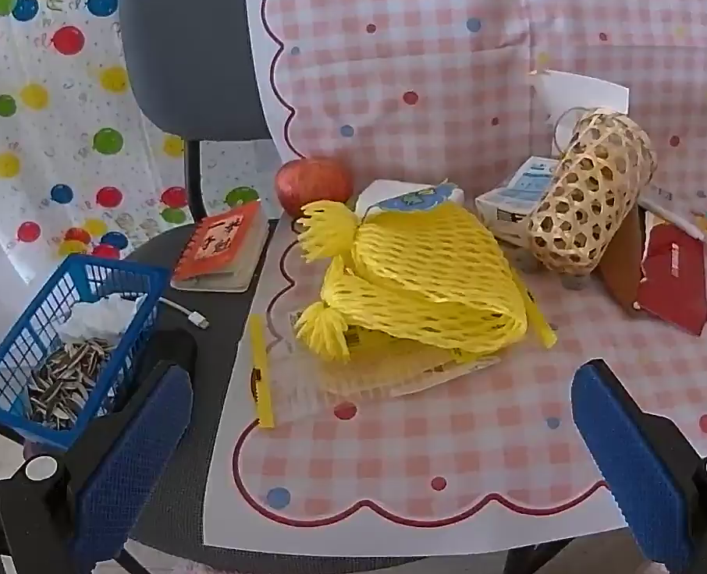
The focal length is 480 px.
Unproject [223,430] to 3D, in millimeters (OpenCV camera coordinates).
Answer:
(-91, 101, 320)

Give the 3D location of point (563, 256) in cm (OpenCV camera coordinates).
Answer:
(16.5, -2.2, 35.5)

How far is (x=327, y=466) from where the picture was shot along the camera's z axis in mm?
294

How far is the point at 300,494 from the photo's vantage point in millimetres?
281

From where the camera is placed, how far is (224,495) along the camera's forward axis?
0.283 m

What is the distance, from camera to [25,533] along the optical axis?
0.053 metres

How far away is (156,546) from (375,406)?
18.1cm

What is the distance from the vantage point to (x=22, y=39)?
0.488m

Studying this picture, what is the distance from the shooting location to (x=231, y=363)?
36.7 cm

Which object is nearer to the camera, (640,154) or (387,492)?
(387,492)

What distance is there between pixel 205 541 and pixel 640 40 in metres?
0.607

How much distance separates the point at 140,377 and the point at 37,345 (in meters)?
0.094

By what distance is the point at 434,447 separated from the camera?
0.294 metres

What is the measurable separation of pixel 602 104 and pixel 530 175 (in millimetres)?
115

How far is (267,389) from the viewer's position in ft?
1.128

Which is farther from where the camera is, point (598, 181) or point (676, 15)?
point (676, 15)

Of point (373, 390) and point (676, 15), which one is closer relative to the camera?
point (373, 390)

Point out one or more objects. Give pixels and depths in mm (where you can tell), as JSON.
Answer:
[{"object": "red apple", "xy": [313, 182], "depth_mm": 484}, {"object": "yellow foam fruit net", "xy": [413, 288]}, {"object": "red envelope", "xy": [676, 278], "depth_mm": 372}, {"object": "pink gingham sheet", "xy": [451, 28], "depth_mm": 407}, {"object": "blue plastic basket", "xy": [79, 342], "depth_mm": 339}, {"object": "white paper", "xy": [577, 92]}]
